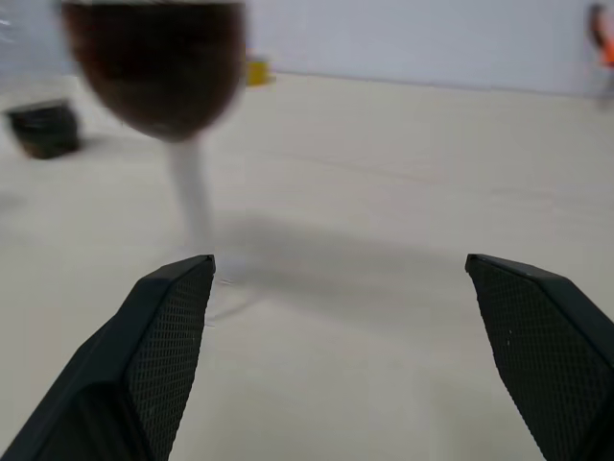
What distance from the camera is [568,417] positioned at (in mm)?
64

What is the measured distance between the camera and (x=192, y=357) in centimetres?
8.4

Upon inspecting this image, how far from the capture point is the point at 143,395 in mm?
60

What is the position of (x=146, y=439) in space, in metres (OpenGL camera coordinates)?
(-0.026, -0.034, -0.062)

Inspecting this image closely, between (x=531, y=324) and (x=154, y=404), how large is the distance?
0.239 feet

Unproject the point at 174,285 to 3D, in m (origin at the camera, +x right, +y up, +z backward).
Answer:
(-0.026, -0.011, -0.075)

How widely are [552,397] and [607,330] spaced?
0.052ft

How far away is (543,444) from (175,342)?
72mm

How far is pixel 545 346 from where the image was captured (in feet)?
0.231

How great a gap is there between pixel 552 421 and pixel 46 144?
441mm

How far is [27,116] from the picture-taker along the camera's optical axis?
0.357 meters

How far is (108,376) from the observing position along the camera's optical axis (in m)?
0.056

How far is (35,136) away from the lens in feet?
1.193

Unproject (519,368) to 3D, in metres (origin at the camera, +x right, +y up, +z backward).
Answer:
(0.046, -0.028, -0.078)

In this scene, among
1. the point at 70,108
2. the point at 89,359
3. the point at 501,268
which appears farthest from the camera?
the point at 70,108

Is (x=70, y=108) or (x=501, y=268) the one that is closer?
(x=501, y=268)

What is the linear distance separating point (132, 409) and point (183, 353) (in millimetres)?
20

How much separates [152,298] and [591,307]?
0.080m

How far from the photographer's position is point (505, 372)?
0.084m

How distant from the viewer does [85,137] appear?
1.355ft

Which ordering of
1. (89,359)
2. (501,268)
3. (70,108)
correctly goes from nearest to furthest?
(89,359), (501,268), (70,108)

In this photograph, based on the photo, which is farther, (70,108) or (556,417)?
(70,108)
